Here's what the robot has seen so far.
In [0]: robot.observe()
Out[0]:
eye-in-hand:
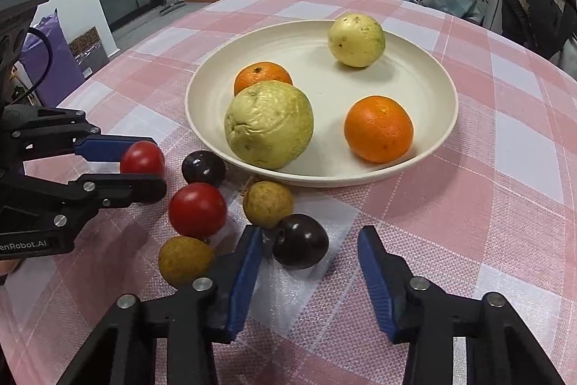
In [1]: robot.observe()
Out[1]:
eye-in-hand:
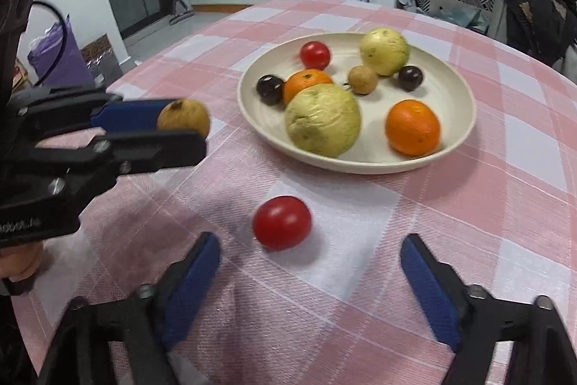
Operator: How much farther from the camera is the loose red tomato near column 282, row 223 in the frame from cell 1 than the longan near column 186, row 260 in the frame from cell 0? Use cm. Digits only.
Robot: 2.4
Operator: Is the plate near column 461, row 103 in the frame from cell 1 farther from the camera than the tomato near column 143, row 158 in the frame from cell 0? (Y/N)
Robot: Y
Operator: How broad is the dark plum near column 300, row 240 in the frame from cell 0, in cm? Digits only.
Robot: 2.5
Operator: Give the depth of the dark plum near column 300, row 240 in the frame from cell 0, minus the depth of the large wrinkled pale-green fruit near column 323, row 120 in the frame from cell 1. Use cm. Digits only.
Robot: -3.4
